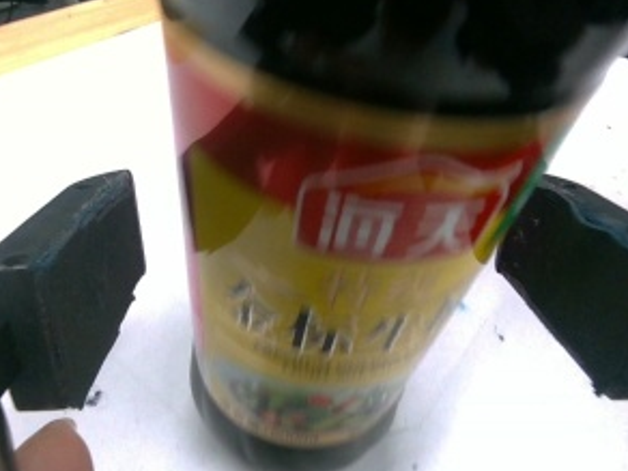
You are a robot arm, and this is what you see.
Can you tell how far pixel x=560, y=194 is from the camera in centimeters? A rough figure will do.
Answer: 9 cm
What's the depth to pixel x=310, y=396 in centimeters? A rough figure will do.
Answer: 10 cm
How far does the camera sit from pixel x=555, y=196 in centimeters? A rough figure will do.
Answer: 9 cm
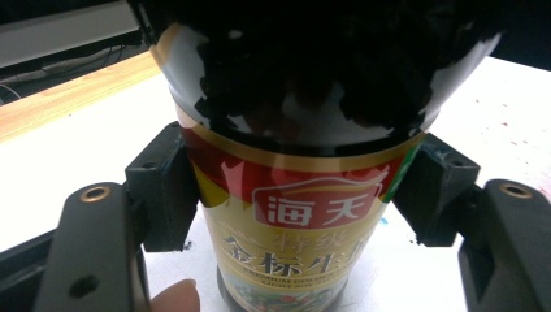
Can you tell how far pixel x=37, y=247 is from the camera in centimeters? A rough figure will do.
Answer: 7 cm
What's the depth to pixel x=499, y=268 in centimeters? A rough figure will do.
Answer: 6 cm
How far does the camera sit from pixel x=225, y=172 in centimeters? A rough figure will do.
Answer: 7 cm
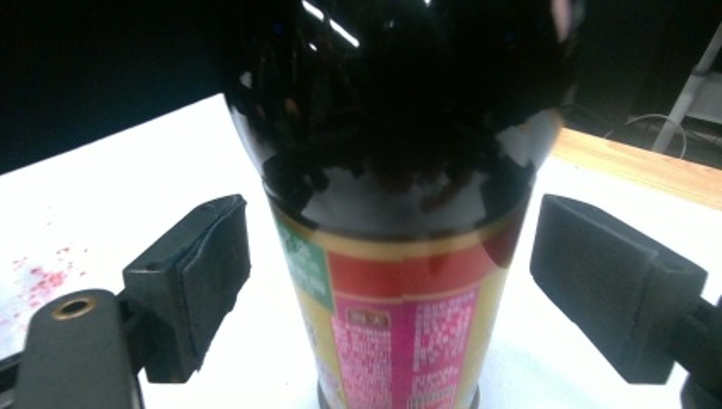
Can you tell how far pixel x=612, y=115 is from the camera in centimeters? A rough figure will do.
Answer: 147 cm
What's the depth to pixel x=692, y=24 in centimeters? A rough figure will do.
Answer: 116 cm
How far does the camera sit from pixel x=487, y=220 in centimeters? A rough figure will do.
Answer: 7 cm
